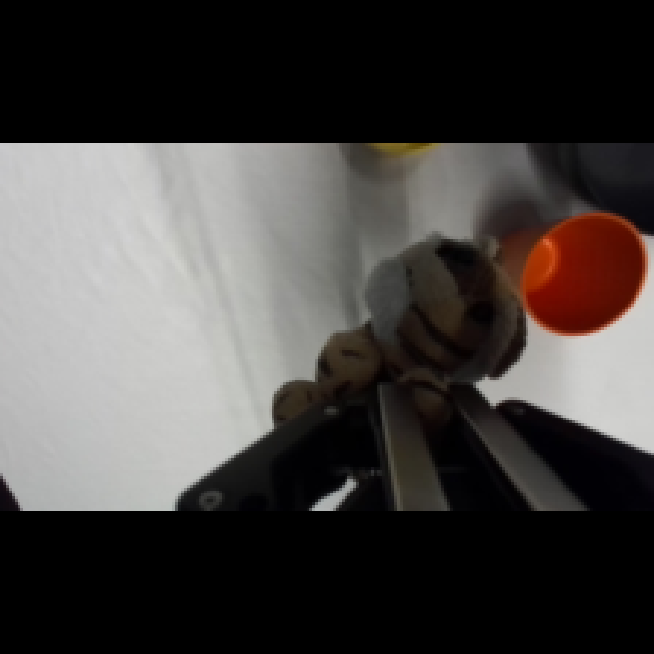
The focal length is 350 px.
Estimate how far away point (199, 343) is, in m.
0.338
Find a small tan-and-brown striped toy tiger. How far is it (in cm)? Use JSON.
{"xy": [445, 310], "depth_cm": 11.8}
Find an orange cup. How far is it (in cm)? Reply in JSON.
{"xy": [579, 275], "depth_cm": 27.7}
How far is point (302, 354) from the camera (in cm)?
33.7
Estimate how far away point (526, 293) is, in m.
0.306
